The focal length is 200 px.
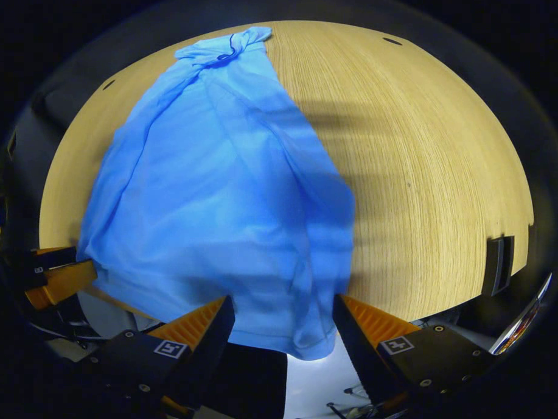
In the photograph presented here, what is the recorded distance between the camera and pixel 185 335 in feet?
0.26

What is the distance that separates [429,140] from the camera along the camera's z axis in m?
0.15

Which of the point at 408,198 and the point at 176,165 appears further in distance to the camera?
the point at 176,165

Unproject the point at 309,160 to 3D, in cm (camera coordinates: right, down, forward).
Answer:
(2.5, -4.5, 15.3)

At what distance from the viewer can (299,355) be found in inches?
4.98

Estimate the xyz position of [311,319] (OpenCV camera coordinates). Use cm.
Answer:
(2.6, 9.8, 13.0)

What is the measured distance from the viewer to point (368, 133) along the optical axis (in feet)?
0.53

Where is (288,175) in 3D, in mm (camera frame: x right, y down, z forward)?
(8, -31, 152)

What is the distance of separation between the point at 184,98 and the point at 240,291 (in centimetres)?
26.2

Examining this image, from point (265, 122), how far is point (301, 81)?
3.62 inches

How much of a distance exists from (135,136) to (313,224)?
24.4cm

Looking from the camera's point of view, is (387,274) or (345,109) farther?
(345,109)

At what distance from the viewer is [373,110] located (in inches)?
6.58

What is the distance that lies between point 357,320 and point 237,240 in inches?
4.40

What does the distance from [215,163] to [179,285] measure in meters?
0.13

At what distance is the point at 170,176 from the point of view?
16.9 centimetres

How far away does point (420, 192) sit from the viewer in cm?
14.5

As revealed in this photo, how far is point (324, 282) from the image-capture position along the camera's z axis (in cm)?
13.9

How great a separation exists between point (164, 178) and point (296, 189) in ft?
0.43

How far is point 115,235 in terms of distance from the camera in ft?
0.55

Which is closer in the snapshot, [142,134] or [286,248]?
[286,248]
